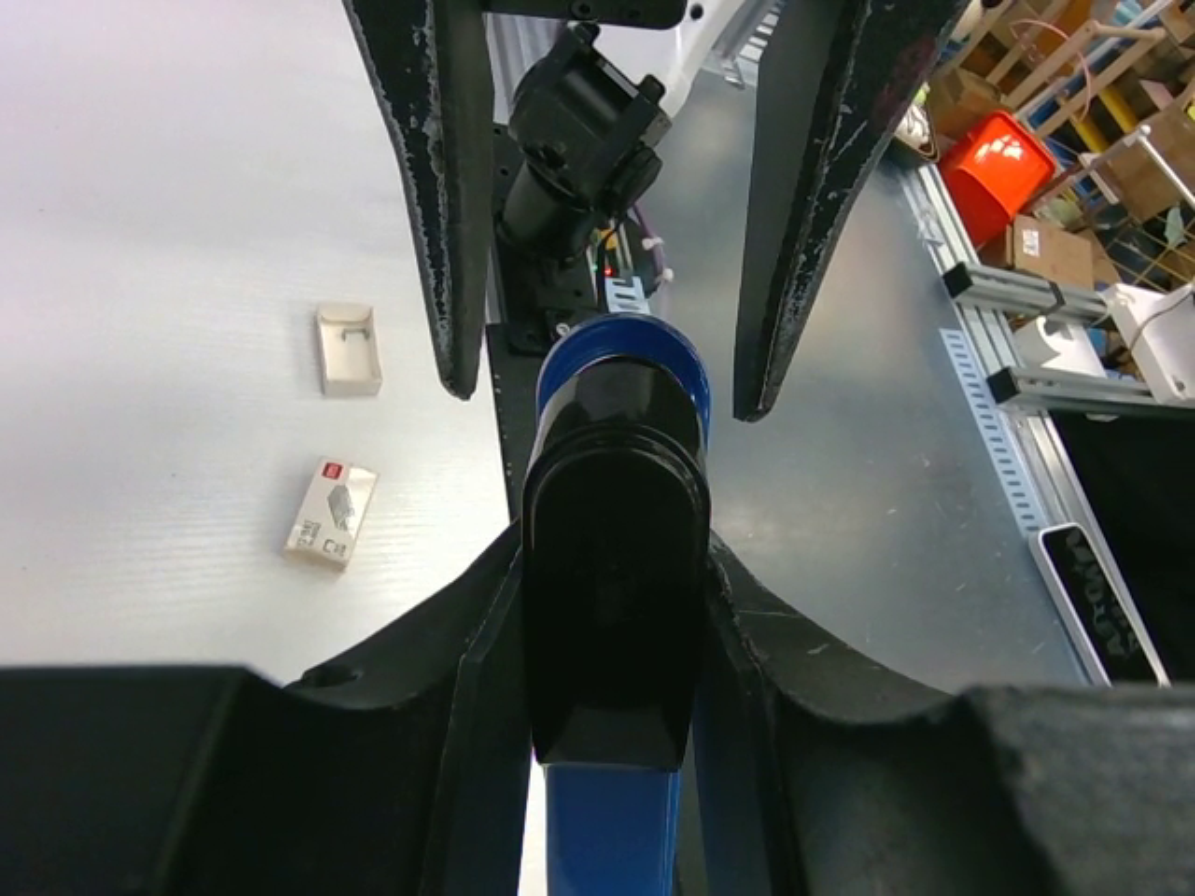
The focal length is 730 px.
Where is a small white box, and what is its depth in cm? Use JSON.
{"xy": [329, 516], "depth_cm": 36.0}
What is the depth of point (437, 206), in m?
0.11
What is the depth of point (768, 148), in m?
0.13
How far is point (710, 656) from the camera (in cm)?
10.3
